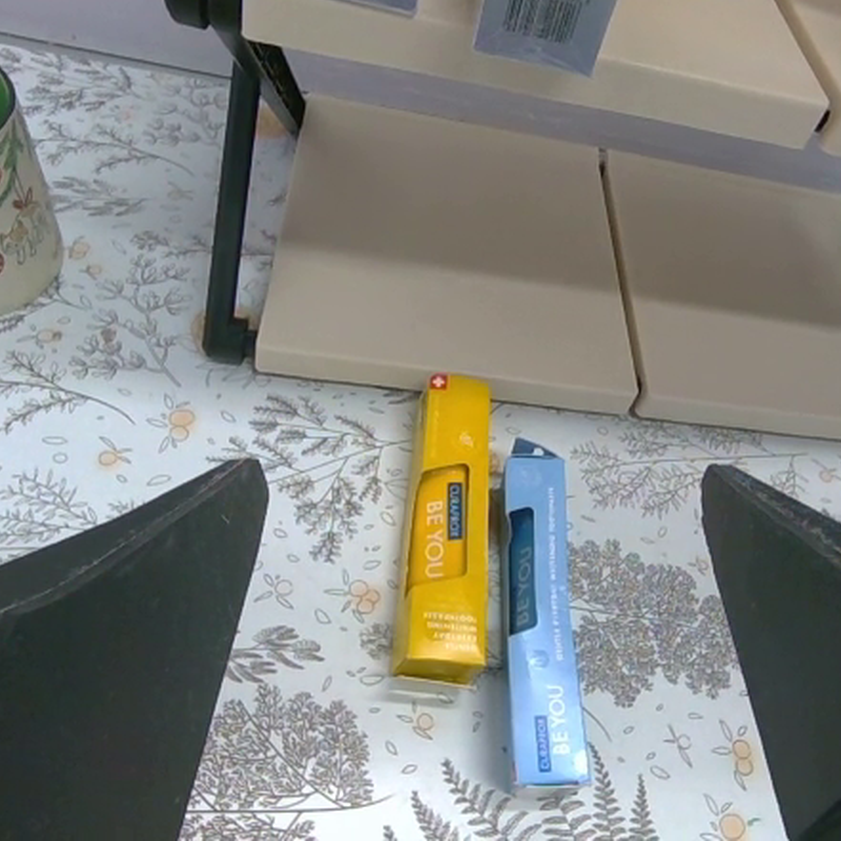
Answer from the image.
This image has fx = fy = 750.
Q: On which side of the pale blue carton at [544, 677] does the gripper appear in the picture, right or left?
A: Left
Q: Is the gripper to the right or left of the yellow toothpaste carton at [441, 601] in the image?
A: Right
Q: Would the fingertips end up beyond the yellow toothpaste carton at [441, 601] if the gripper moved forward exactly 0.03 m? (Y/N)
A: N
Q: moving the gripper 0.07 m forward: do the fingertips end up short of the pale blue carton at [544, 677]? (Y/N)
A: N
